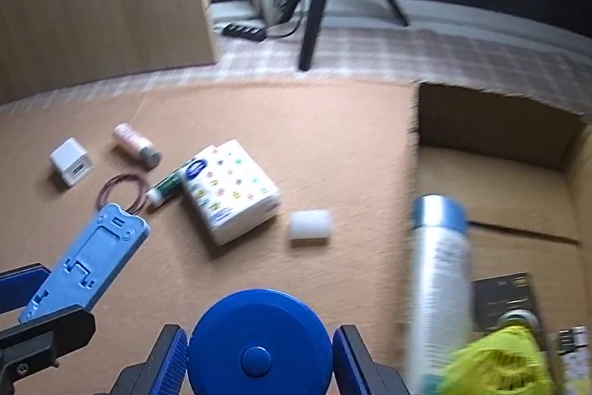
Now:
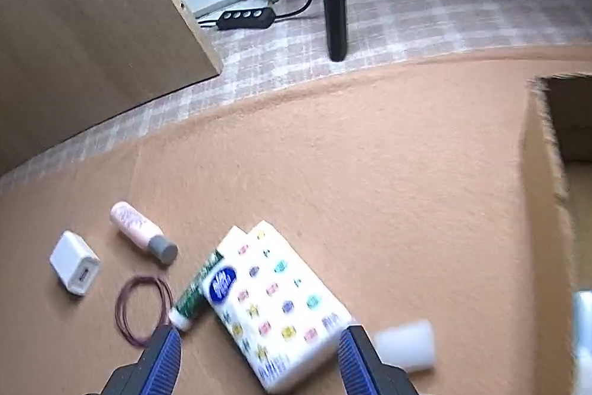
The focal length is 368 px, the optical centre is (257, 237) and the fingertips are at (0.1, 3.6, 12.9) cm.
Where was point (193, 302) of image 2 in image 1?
[168, 185]
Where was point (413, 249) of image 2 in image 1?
[325, 175]
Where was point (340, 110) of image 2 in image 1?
[296, 98]
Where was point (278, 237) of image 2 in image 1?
[240, 148]
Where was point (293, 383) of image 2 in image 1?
[231, 236]
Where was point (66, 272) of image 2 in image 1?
[64, 164]
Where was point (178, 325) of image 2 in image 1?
[152, 200]
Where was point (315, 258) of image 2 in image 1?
[261, 165]
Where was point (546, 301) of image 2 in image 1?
[405, 211]
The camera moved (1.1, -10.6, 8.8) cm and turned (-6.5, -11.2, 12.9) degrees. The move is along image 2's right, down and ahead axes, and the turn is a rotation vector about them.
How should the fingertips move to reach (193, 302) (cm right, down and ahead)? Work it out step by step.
Match in image 1: (168, 185)
Lens distortion: small
With the camera's turn undone = (168, 185) rotated by (6.5, 11.2, -12.9) degrees = (226, 157)
Parallax in y = 157 - 302 = -145 px
Pixels from centre = 157 - 237 = -80 px
Depth = (focal length · move down - pixels from centre · move ahead) / parallax = (368 · (-10.6) - (-80) · 8.8) / (-145) = (-3900.8 - (-704)) / (-145) = -3196.8 / (-145) = 22.0 cm
Right of the camera = (x - centre x) · depth / focal length = (193 - 257) · 22.0 / 368 = -3.8 cm
Down from the camera = (y - centre y) · depth / focal length = (302 - 237) · 22.0 / 368 = 3.9 cm
From the fingertips = (right, down, depth) - fingertips = (-3.8, 3.9, 22.0) - (0.1, 3.6, 12.9) = (-3.9, 0.3, 9.1) cm
Would the fingertips close on that exact spot? no
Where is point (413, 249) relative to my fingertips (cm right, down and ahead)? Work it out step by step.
Match in image 1: (325, 175)
Lens distortion: small
With the camera's turn undone = (325, 175) rotated by (6.5, 11.2, -12.9) degrees = (384, 103)
Parallax in y = 103 - 249 = -146 px
Pixels from centre = 103 - 237 = -134 px
Depth = (focal length · move down - pixels from centre · move ahead) / parallax = (368 · (-10.6) - (-134) · 8.8) / (-146) = (-3900.8 - (-1179.2)) / (-146) = -2721.6 / (-146) = 18.6 cm
Right of the camera ≈ 8.4 cm
Down from the camera ≈ 0.6 cm
From the fingertips = (right, down, depth) - fingertips = (8.4, 0.6, 18.6) - (0.1, 3.6, 12.9) = (8.3, -3.0, 5.7) cm
Would the fingertips close on that exact spot? no
